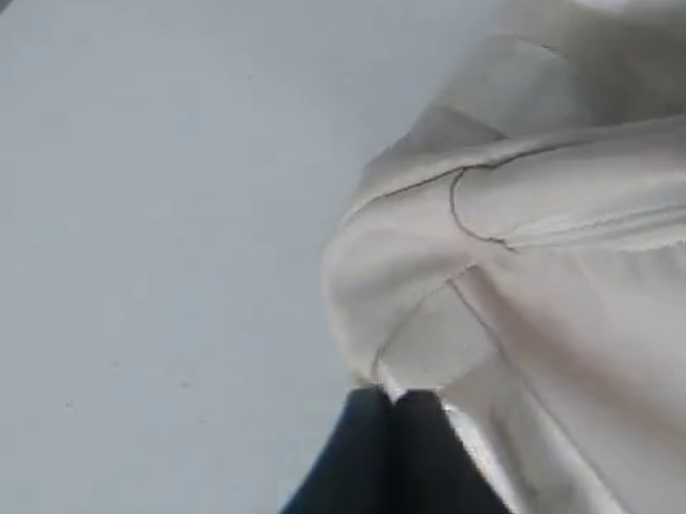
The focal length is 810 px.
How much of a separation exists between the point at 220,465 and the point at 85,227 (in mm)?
126

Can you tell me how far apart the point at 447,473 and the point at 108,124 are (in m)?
0.334

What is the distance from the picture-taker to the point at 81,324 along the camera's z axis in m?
0.374

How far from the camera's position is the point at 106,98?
393mm

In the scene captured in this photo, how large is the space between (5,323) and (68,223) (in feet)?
0.171

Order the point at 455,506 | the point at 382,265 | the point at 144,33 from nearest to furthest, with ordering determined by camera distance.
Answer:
1. the point at 455,506
2. the point at 382,265
3. the point at 144,33

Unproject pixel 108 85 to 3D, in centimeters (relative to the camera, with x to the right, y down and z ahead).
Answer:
(-11.2, -8.2, 39.4)

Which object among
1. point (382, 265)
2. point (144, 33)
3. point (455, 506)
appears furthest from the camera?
point (144, 33)

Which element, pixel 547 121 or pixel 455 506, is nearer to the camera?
pixel 455 506

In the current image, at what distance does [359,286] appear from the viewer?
289 mm

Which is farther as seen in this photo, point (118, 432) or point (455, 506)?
point (118, 432)

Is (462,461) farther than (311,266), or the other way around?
(311,266)

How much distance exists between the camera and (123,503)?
0.355 metres

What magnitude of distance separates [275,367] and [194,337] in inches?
1.54

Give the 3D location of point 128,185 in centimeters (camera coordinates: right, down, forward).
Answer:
(-9.9, -3.3, 38.2)

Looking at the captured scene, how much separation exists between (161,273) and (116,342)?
36 millimetres

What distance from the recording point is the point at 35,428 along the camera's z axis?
36.8 cm

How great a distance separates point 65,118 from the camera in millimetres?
395

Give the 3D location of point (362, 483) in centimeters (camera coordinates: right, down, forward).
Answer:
(0.2, 2.5, 9.0)

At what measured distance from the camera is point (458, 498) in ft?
0.284

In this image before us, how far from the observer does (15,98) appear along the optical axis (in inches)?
15.87

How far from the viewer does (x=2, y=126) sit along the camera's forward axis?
40.1 cm

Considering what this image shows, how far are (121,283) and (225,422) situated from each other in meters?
0.080
